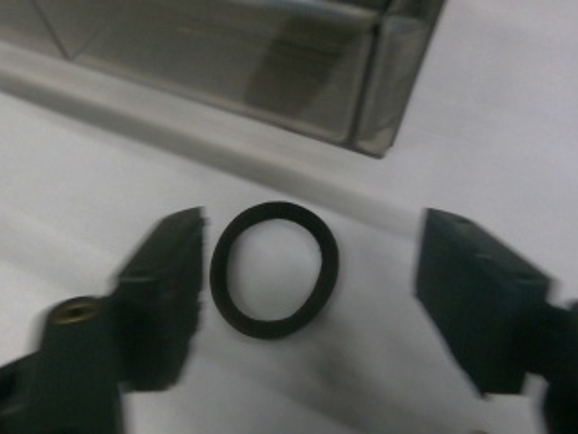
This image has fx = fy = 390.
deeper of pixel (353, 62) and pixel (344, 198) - pixel (344, 198)
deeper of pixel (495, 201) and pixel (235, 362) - pixel (495, 201)
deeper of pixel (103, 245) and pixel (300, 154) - pixel (300, 154)
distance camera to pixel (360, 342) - 13.1cm
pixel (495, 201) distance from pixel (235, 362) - 11.8cm
